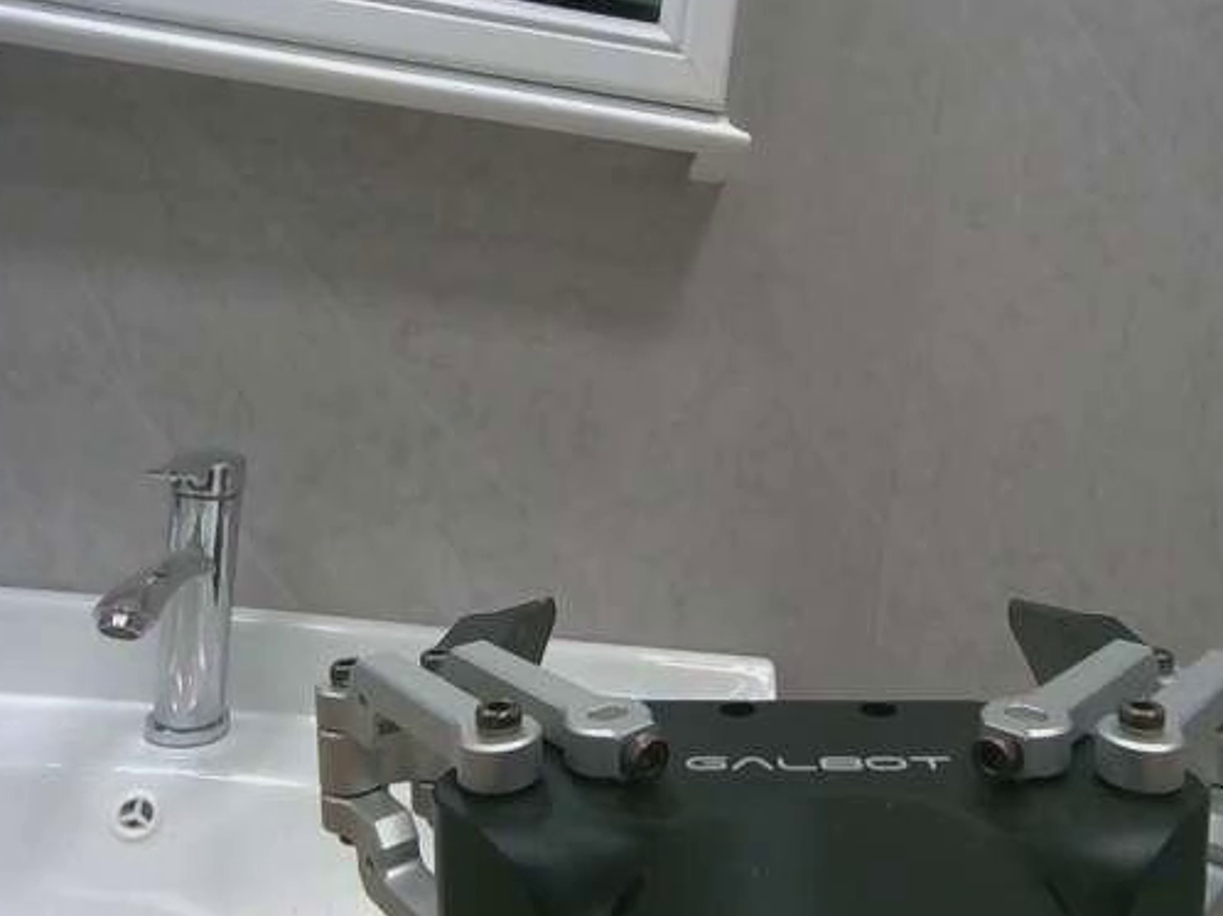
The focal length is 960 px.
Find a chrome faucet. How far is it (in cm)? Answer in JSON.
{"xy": [190, 600], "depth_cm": 61.3}
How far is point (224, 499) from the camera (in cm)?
61.2
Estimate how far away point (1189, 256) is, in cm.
78.7
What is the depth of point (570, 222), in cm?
72.0
